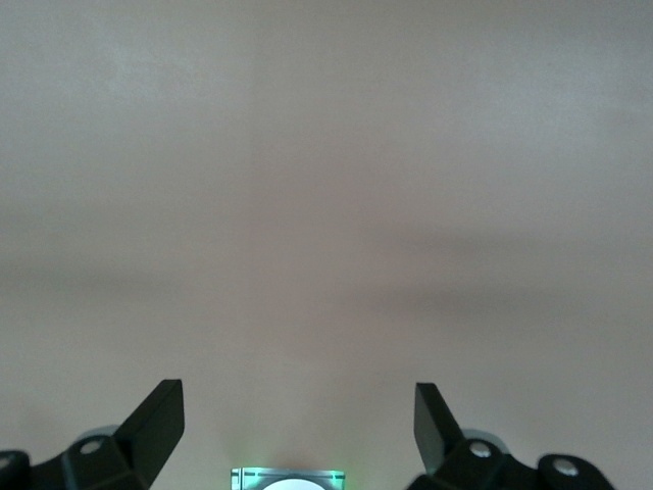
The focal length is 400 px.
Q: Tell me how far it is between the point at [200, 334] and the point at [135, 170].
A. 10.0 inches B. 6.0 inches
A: A
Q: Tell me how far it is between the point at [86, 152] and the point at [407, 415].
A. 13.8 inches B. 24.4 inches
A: B
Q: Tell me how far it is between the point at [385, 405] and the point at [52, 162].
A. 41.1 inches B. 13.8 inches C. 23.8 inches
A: C
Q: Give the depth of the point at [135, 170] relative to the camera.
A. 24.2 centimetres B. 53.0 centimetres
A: B
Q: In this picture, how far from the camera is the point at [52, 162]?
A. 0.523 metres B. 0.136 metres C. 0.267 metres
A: A
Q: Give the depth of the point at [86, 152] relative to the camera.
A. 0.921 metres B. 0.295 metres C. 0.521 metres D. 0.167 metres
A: C
